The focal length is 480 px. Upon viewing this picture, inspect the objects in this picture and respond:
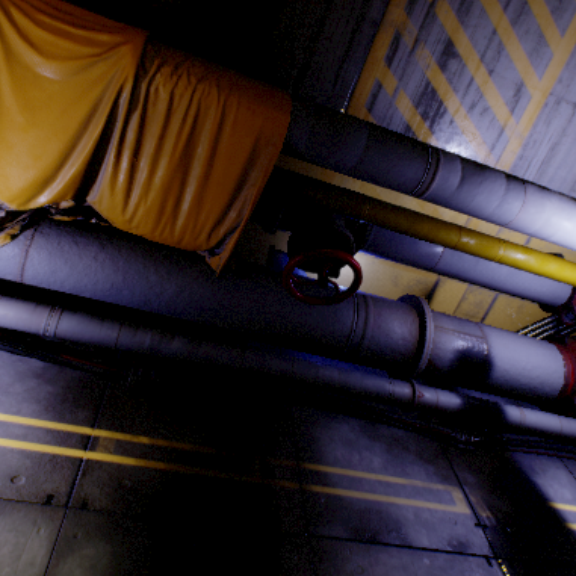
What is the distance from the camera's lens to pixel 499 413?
4970mm

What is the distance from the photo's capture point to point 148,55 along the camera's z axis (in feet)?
11.1

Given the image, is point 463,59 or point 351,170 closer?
point 351,170

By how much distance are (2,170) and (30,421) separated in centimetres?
181

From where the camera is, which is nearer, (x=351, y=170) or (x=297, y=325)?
(x=351, y=170)

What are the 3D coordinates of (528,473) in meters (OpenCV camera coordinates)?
(2.29, 1.73, 4.76)

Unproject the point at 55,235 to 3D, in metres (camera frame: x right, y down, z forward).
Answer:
(-1.94, -0.46, 4.08)

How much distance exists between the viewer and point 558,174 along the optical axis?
18.2 ft

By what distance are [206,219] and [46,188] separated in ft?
4.12

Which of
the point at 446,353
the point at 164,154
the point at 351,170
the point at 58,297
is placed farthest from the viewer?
the point at 446,353

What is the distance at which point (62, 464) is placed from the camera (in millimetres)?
3203

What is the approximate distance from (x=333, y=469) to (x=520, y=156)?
13.1 ft

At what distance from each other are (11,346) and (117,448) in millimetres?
1167

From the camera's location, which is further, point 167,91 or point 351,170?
point 351,170

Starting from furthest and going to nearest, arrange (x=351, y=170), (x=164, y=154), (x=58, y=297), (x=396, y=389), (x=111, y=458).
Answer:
1. (x=396, y=389)
2. (x=58, y=297)
3. (x=351, y=170)
4. (x=164, y=154)
5. (x=111, y=458)

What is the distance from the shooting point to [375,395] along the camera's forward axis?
4.62m

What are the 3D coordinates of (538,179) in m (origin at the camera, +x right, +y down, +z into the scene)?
(2.98, -1.30, 5.54)

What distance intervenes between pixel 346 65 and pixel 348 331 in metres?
2.67

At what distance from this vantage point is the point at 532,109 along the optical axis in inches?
201

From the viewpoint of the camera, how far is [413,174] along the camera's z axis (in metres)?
4.06

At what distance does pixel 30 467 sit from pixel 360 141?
323cm

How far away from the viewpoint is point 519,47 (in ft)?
15.6

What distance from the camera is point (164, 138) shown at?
3677 millimetres
